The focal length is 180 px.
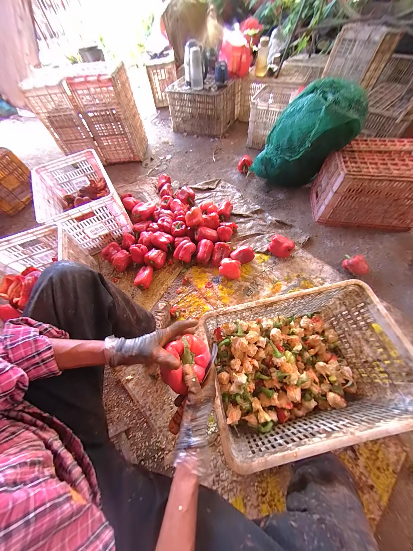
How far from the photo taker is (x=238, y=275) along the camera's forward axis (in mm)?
870

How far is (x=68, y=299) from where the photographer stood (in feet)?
1.275

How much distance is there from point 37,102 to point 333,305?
210.5cm

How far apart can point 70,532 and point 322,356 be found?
0.753 metres

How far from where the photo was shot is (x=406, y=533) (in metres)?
0.511

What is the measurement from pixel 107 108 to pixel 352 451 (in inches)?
85.07

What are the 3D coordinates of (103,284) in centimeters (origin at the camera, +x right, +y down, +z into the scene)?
(-25.0, 2.1, 44.3)

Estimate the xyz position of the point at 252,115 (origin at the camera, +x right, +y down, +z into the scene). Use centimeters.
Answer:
(33.7, -117.9, 134.4)

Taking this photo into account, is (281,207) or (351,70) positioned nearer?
(281,207)

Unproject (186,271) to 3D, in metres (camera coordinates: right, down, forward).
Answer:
(-0.105, -0.021, 0.960)

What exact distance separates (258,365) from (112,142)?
1.788 metres

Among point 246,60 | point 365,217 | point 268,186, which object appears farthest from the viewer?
point 246,60

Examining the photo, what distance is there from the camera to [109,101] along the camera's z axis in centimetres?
123.4

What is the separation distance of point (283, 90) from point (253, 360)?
210.4cm

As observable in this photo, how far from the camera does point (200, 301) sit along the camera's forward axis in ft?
2.862

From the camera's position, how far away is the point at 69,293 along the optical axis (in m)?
0.389

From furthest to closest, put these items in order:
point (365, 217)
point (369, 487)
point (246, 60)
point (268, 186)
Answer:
1. point (246, 60)
2. point (268, 186)
3. point (365, 217)
4. point (369, 487)

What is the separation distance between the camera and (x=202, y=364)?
1.243 ft

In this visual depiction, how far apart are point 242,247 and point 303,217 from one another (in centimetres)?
48.6

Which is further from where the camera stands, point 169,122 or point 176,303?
point 169,122

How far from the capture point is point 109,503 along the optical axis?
27.5cm

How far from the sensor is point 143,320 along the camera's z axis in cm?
63.3

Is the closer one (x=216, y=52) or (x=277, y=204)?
(x=277, y=204)
